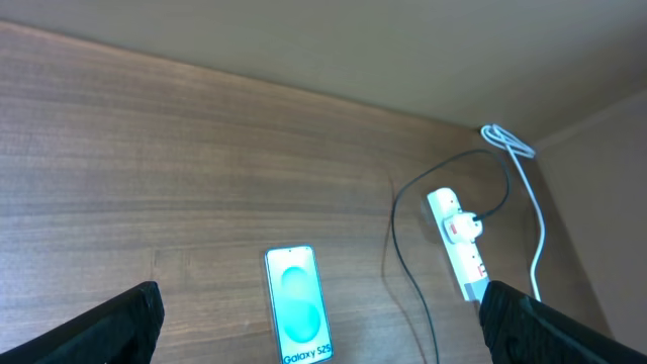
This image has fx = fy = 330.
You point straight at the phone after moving 1.1 inches to the left and 10.8 inches down.
